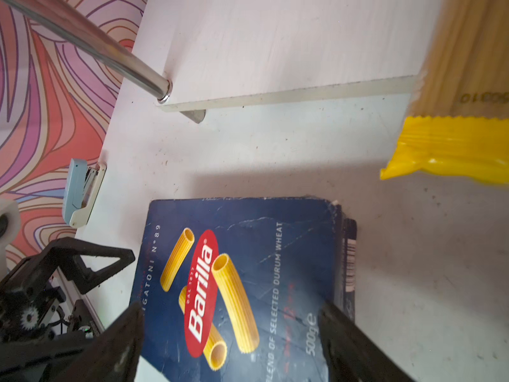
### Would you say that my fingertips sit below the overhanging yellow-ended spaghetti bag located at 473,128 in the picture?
Yes.

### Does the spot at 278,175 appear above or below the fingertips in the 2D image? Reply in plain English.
The spot at 278,175 appears above the fingertips in the 2D image.

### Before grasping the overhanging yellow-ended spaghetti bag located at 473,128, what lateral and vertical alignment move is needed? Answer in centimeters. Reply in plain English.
To center the overhanging yellow-ended spaghetti bag located at 473,128 on the tool axis, the gripper moves 9.1 cm to the right and 7.1 cm up.

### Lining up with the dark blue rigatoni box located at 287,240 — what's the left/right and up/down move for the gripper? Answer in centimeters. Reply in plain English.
Along its own axes, the gripper should go toward the dark blue rigatoni box located at 287,240 by 3.8 cm to the right and 0.3 cm up.

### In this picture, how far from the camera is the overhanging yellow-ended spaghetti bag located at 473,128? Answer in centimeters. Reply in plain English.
Along the camera's viewing axis, the overhanging yellow-ended spaghetti bag located at 473,128 is 7.8 cm out.

